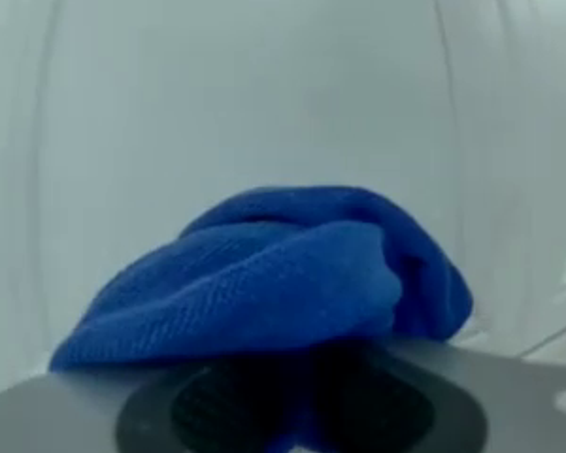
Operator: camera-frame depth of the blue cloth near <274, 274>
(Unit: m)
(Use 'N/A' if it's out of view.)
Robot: Depth: 0.077 metres.
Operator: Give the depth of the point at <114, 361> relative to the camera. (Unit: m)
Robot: I'd estimate 0.065 metres.
